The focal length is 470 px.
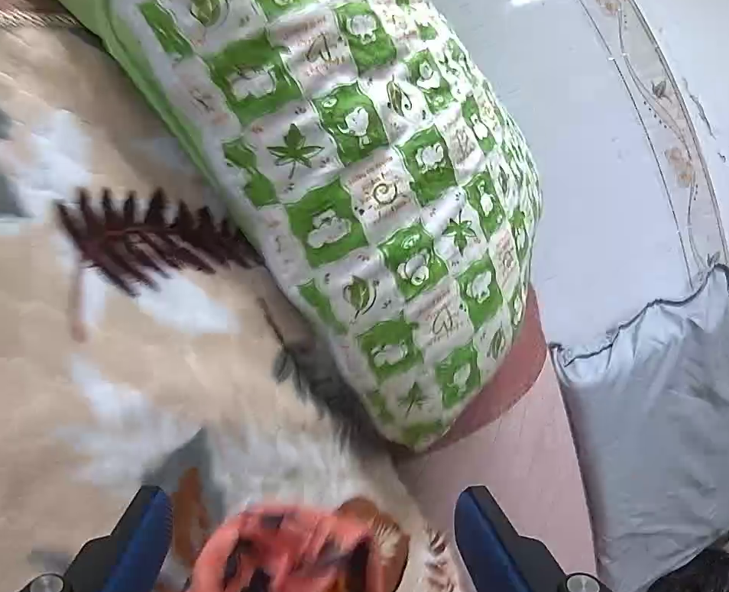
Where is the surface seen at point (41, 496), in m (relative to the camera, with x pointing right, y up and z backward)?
(-0.114, -0.068, -0.125)

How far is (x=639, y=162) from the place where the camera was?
65.4cm

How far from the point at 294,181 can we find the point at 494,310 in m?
0.176

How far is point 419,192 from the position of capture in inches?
11.59

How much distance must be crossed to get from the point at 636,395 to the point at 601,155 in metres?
0.374

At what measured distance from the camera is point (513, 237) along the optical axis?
1.181ft

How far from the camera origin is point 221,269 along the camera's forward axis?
0.282 metres

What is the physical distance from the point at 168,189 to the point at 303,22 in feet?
0.421

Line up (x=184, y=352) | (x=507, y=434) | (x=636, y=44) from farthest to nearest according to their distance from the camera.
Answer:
1. (x=636, y=44)
2. (x=507, y=434)
3. (x=184, y=352)

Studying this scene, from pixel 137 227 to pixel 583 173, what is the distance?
67.0 cm

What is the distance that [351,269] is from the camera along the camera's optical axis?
0.290m

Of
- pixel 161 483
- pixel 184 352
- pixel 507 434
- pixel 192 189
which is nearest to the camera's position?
pixel 161 483

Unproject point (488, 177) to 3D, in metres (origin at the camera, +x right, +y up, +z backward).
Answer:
(0.093, 0.090, -0.335)

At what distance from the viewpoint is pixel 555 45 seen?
63.0cm

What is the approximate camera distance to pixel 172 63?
0.217m

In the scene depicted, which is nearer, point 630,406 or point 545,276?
point 630,406

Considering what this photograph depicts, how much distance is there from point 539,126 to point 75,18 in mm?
646

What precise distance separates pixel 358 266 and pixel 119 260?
0.462 feet

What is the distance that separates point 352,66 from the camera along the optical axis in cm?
25.3

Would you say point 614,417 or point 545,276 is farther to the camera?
point 545,276

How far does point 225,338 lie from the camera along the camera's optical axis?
0.261m

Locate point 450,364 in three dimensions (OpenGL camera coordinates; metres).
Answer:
(0.063, -0.048, -0.333)
